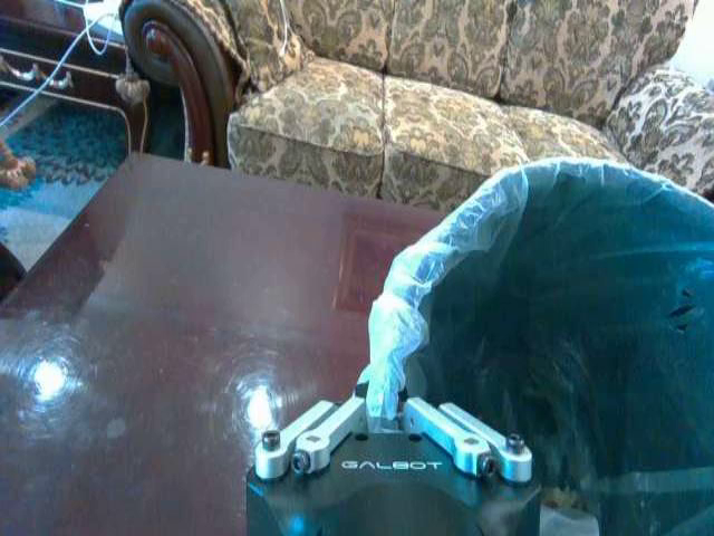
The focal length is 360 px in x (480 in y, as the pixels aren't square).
**Find the distance between the point at <259, 506> and the camera.**
11.2cm

**Is the distance from the camera to the point at <527, 184> greater than the distance to the point at <654, 158>? (Y/N)**
N

**The point at <428, 197> or the point at <171, 308>, farther from camera?**
The point at <428, 197>

**In the actual world, the point at <259, 506> is how far from the point at <527, 184>?**
17.6cm

